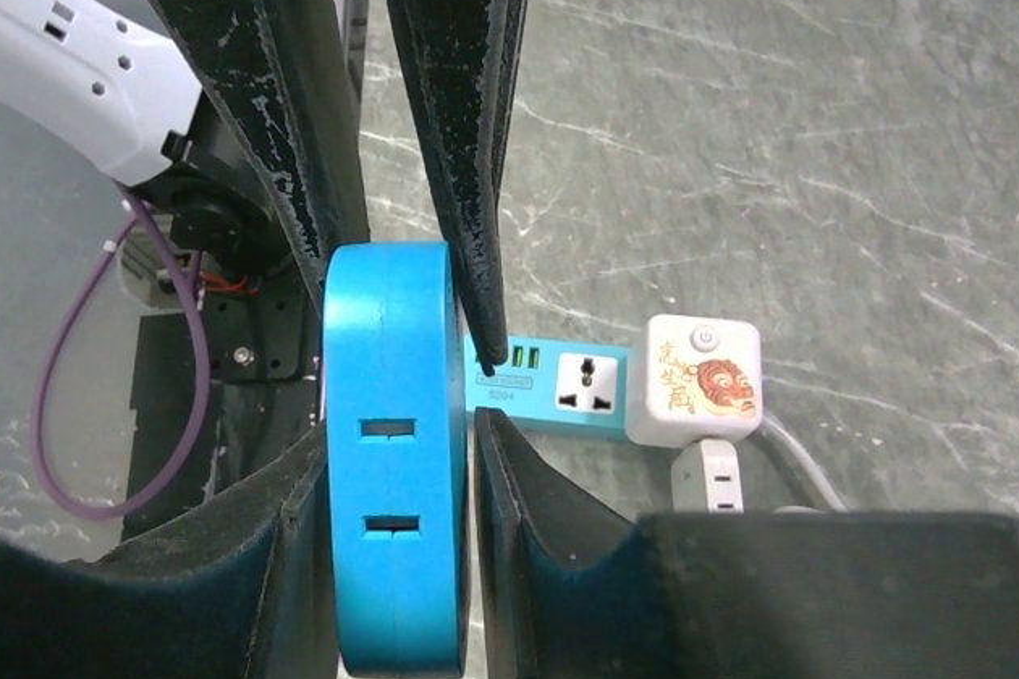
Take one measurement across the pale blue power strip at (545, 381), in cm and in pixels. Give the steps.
Real span: about 5.3 cm
Endpoints: (541, 430), (550, 340)
Span in pixels = sqrt((550 - 541)^2 + (430 - 340)^2) = 90 px
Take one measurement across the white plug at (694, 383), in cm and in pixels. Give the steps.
Real span: about 6.1 cm
Endpoints: (694, 317), (694, 442)
Span in pixels = 442 - 317 = 125 px
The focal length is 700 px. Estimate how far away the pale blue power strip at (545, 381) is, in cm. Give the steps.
Distance = focal length * real span / span in pixels = 700 * 5.3 / 90 = 41.2 cm
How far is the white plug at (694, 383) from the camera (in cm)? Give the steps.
Distance = focal length * real span / span in pixels = 700 * 6.1 / 125 = 34.2 cm
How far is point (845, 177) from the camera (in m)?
0.47
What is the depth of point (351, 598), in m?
0.10
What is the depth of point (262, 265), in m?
0.45
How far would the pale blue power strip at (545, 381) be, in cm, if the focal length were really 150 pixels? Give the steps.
Distance = focal length * real span / span in pixels = 150 * 5.3 / 90 = 8.8 cm
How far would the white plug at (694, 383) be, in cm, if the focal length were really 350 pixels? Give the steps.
Distance = focal length * real span / span in pixels = 350 * 6.1 / 125 = 17.1 cm
